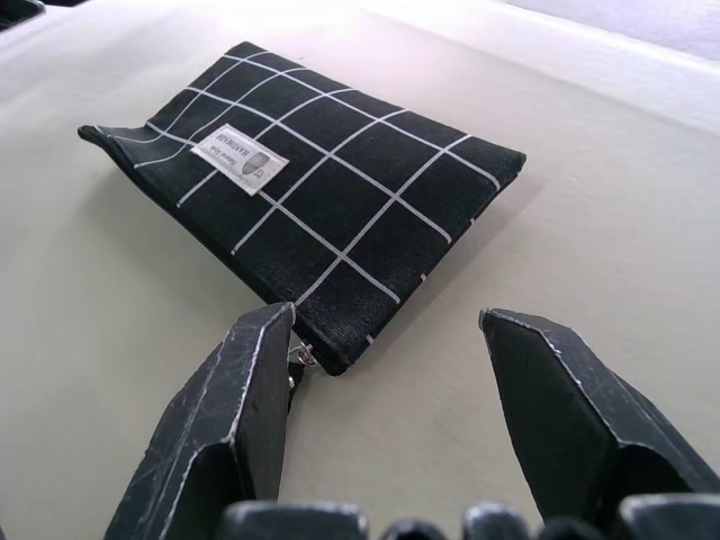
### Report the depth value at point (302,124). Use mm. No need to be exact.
243

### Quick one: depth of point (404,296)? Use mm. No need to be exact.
182

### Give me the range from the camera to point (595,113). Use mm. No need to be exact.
243

